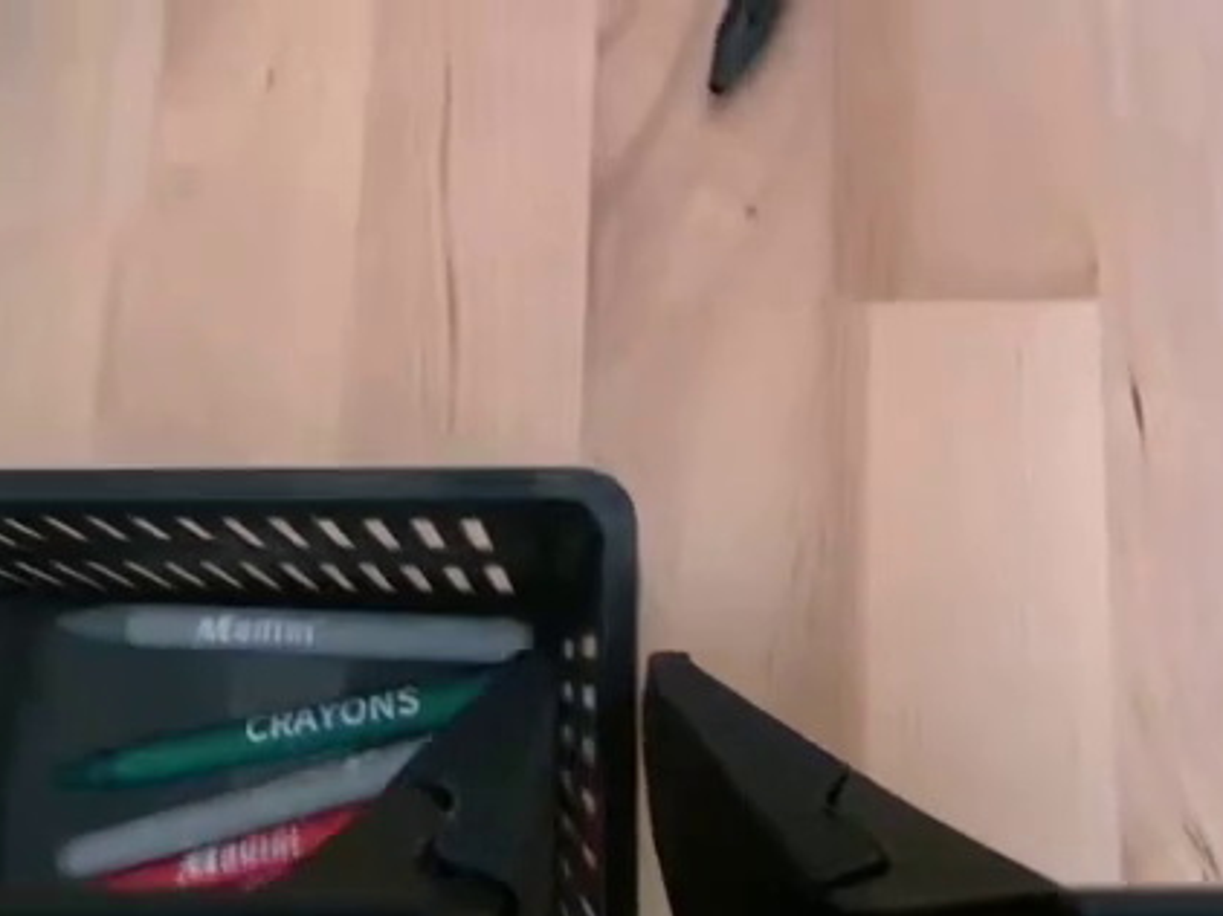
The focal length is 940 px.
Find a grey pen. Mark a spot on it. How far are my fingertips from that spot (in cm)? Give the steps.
Where the fingertips would meet: pixel (608, 688), depth ≈ 10.9 cm
Grey pen: pixel (366, 636), depth ≈ 16.8 cm
Forward = object depth − fingertip depth = 16.8 − 10.9 = 5.9 cm
Right of the fingertips ≈ -3.7 cm
Down from the fingertips ≈ 0.1 cm
Distance = √(forward² + right² + down²) = √(5.9² + (-3.7)² + 0.1²) = 7.0 cm
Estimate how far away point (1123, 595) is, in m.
0.160
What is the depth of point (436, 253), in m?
0.184
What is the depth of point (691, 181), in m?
0.180
